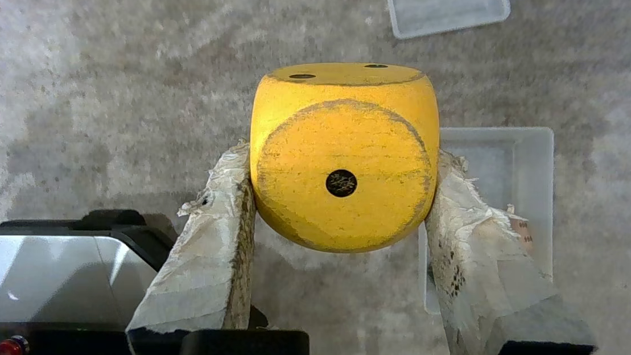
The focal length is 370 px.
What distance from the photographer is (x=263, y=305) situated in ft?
2.025

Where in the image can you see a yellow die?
[342,141]

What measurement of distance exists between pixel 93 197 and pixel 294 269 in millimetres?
372

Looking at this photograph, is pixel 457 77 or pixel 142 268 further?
pixel 457 77

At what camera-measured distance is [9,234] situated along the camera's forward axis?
0.364 meters

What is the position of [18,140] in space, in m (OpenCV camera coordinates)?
(-0.529, -0.065, 0.629)

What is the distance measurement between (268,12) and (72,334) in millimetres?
532

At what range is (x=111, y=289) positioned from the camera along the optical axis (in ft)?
1.189

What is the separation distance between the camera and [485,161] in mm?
593

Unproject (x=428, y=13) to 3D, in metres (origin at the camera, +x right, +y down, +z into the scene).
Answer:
(0.183, -0.268, 0.598)

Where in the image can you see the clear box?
(534,159)

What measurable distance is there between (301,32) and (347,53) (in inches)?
3.35

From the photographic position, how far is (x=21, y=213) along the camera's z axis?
635 millimetres

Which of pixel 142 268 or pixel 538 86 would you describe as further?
pixel 538 86

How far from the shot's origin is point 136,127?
0.620m

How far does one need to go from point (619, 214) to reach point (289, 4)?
25.04 inches

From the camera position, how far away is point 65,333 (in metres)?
0.365

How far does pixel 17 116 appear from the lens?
62.9 cm
